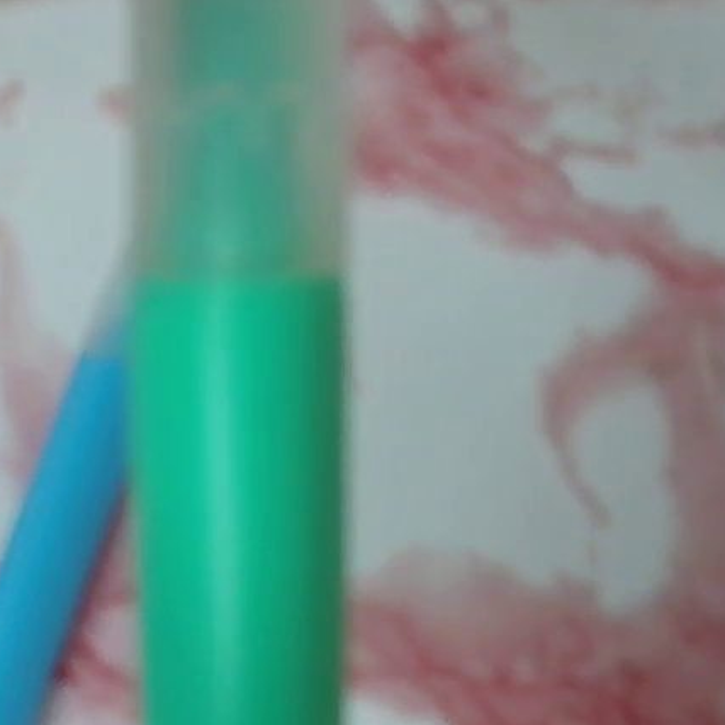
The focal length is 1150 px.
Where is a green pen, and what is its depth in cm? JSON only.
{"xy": [238, 33], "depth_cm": 6.7}
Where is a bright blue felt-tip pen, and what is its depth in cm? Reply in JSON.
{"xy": [73, 498], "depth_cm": 18.3}
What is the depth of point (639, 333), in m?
0.176
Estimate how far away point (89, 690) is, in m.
0.191
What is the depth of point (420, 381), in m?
0.184
